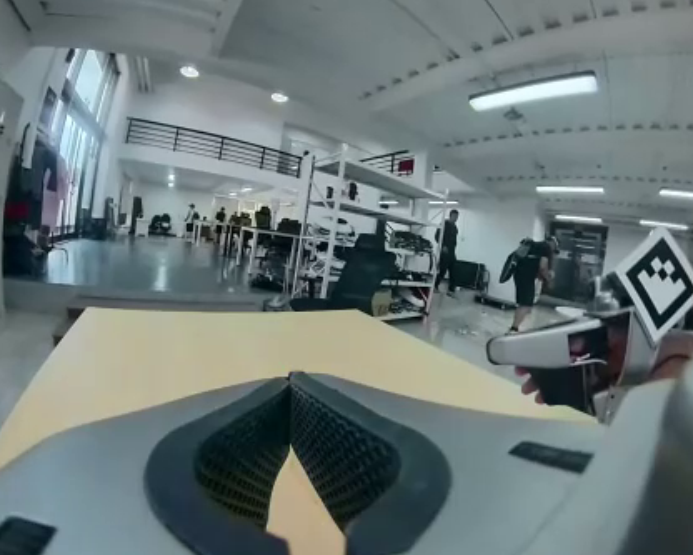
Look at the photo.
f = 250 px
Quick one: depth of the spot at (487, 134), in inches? About 127.3 in from the camera.
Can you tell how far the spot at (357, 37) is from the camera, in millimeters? About 1667 mm.
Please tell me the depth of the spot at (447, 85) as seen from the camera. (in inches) It's 79.9 in away.
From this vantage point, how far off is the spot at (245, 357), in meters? Roughly 0.521 m from the viewpoint.
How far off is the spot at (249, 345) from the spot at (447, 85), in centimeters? Around 274.1 cm, point to point.
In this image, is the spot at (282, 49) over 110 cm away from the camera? yes
